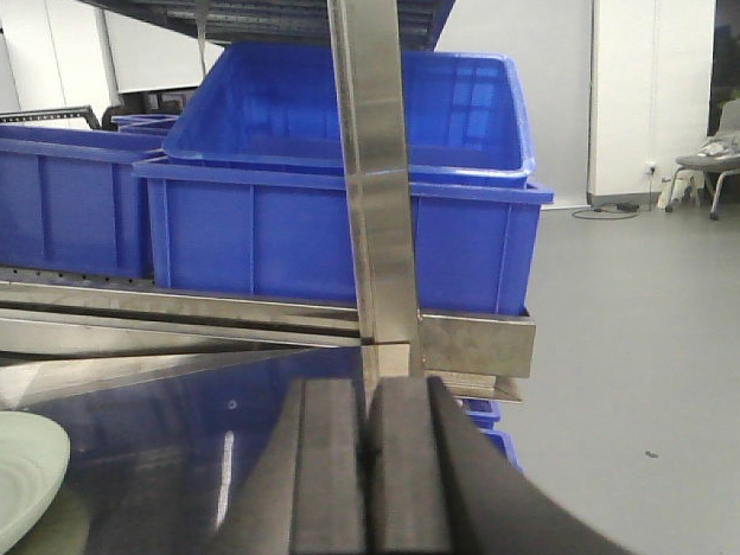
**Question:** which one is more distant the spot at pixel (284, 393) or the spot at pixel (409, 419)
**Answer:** the spot at pixel (284, 393)

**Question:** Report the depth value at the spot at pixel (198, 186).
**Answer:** 26 inches

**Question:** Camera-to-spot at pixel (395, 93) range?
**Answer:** 21 inches

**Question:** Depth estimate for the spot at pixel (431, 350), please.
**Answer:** 26 inches

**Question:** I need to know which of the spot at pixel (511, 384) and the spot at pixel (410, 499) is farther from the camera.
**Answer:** the spot at pixel (511, 384)

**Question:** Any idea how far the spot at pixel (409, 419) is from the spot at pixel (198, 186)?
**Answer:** 24 inches

